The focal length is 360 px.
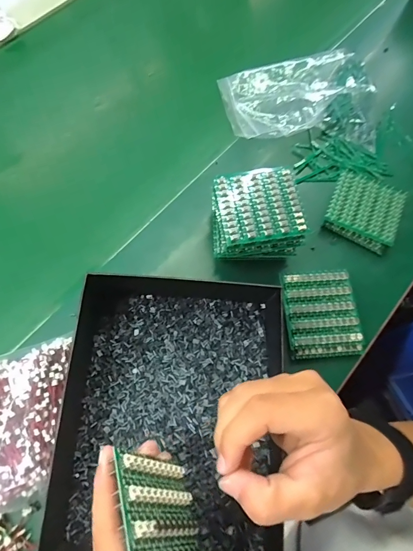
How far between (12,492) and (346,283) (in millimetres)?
392

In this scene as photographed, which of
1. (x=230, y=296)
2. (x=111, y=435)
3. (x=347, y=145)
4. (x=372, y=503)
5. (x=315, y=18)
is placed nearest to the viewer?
(x=372, y=503)

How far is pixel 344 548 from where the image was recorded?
32.5 centimetres

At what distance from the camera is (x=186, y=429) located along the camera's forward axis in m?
0.313

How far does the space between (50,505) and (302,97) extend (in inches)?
20.59

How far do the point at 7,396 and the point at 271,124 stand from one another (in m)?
0.440

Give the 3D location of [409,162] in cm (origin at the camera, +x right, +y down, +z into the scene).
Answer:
(28.7, -16.1, 50.6)

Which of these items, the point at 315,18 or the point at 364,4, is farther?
the point at 315,18

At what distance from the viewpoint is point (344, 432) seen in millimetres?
206

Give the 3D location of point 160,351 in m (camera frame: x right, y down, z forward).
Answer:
(-0.045, 0.074, 0.351)

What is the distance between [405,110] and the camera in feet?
2.653

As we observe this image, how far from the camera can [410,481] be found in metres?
0.260

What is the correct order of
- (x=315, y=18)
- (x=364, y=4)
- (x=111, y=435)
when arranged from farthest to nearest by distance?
1. (x=315, y=18)
2. (x=364, y=4)
3. (x=111, y=435)

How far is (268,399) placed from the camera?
0.202m

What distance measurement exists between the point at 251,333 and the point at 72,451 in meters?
0.200

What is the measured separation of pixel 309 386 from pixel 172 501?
12.1 centimetres

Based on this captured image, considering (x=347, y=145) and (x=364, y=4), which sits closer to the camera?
(x=347, y=145)

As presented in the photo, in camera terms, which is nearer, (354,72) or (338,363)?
(338,363)

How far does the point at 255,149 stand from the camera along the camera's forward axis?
0.495 m

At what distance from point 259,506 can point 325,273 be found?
280mm

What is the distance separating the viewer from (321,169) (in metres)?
0.494

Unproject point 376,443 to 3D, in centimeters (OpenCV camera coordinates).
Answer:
(11.8, 11.7, 24.9)

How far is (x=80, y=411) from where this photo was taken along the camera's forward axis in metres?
0.337
